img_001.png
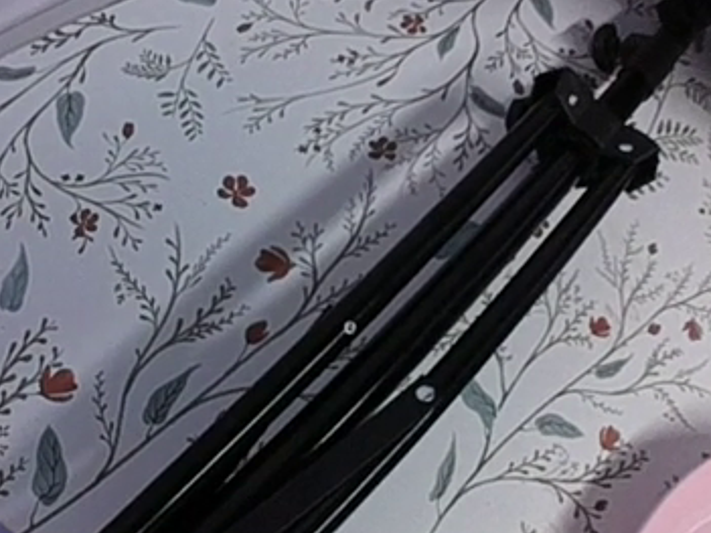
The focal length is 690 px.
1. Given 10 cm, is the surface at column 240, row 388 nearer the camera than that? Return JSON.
{"estimate": false}
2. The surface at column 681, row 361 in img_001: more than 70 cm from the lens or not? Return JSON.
{"estimate": false}
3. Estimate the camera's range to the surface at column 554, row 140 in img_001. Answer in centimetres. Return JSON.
{"estimate_cm": 29.0}
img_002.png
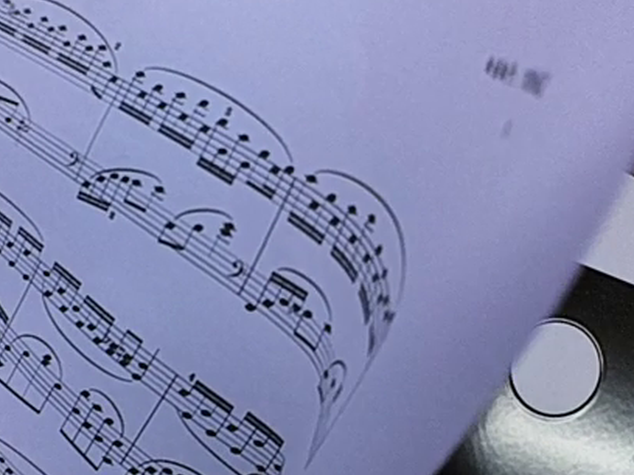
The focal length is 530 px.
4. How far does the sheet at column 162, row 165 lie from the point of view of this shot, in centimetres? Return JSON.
{"estimate_cm": 11.8}
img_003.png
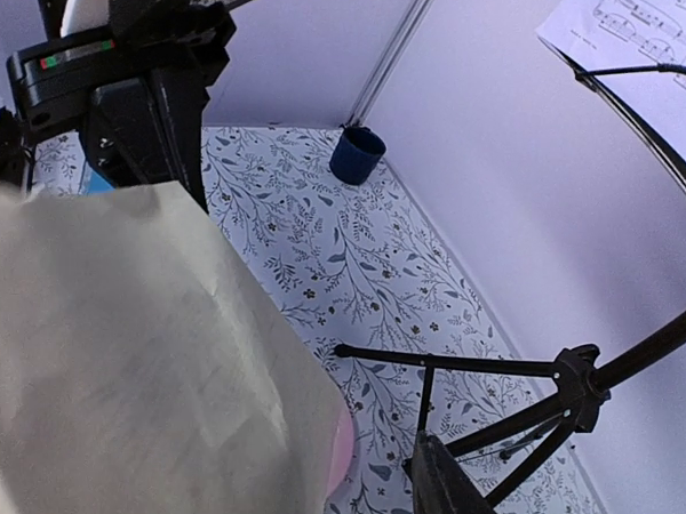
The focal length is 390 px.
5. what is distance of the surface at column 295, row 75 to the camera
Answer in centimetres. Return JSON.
{"estimate_cm": 77.4}
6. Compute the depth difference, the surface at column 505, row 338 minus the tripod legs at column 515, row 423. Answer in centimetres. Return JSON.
{"estimate_cm": 36.9}
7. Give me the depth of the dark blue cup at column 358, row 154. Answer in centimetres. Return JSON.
{"estimate_cm": 69.8}
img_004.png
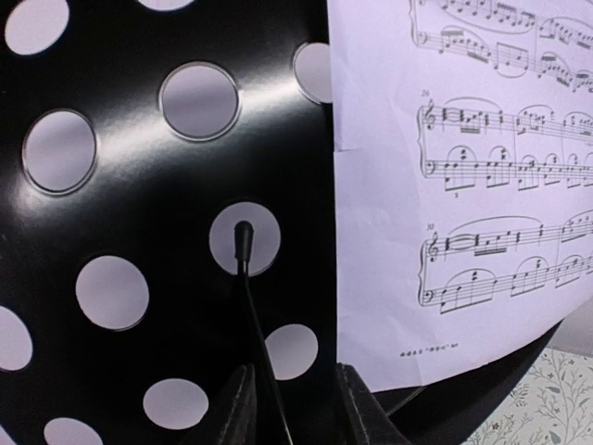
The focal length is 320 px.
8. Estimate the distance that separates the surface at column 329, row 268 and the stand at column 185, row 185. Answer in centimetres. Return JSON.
{"estimate_cm": 5.4}
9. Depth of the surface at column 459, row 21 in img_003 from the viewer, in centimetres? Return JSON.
{"estimate_cm": 66.6}
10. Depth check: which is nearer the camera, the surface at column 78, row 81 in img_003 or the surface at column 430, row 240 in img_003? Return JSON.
{"estimate": "surface at column 78, row 81 in img_003"}
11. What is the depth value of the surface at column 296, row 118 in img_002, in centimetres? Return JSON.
{"estimate_cm": 10.8}
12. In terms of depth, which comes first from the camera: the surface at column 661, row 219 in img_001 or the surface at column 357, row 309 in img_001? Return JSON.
{"estimate": "surface at column 357, row 309 in img_001"}
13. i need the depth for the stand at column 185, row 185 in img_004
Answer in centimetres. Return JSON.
{"estimate_cm": 8.5}
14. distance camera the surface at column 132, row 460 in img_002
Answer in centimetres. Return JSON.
{"estimate_cm": 10.7}
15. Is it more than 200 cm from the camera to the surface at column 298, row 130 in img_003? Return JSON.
{"estimate": false}
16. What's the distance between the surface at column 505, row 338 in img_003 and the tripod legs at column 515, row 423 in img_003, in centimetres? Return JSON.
{"estimate_cm": 39.8}
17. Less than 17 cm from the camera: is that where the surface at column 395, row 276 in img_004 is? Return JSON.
{"estimate": true}
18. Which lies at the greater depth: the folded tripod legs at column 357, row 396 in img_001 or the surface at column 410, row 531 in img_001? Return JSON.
{"estimate": "surface at column 410, row 531 in img_001"}
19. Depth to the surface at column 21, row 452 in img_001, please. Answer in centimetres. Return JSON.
{"estimate_cm": 24.7}
